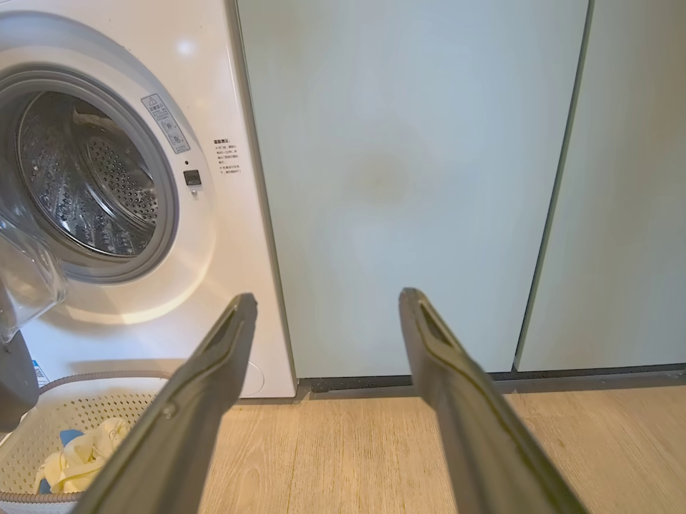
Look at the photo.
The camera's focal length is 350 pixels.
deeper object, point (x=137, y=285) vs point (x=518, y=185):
point (x=137, y=285)
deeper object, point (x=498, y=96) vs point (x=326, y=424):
point (x=326, y=424)
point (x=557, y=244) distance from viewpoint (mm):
548
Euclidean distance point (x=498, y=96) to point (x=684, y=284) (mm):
458
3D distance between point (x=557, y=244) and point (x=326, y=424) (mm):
522
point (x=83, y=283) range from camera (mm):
610
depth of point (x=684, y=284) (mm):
576
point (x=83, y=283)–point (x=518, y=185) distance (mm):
740
